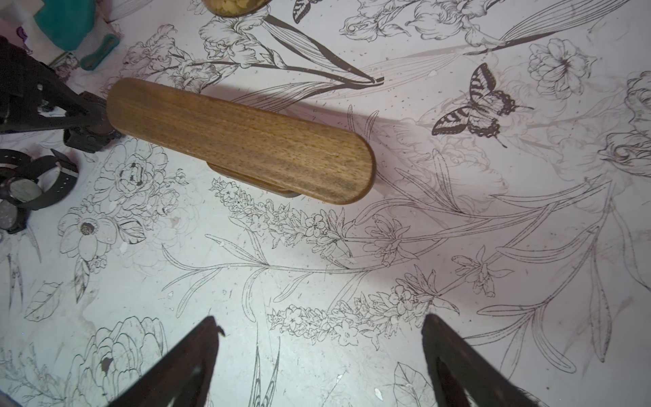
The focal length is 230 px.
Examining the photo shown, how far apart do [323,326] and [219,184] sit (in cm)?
18.3

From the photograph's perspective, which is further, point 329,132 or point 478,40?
point 478,40

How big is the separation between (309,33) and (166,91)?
0.627 feet

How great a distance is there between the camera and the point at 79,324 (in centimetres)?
26.2

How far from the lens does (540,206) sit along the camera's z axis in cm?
20.0

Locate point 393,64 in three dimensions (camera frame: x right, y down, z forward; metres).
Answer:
(0.084, -0.143, 0.260)

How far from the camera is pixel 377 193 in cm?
23.1

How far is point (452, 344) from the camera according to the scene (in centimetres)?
7.6

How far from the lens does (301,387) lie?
0.204 meters

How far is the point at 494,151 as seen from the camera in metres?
0.218

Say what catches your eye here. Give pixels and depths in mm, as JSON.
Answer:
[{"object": "stand", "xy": [240, 141], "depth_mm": 177}]

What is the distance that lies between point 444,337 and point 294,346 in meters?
0.170

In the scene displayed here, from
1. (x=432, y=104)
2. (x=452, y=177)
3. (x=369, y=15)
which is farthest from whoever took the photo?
(x=369, y=15)

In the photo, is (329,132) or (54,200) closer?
(329,132)

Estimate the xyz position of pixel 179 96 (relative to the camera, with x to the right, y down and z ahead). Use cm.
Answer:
(-11.8, -8.0, 19.2)

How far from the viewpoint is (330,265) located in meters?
0.223

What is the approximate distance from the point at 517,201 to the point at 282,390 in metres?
0.264

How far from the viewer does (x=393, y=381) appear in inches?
7.56
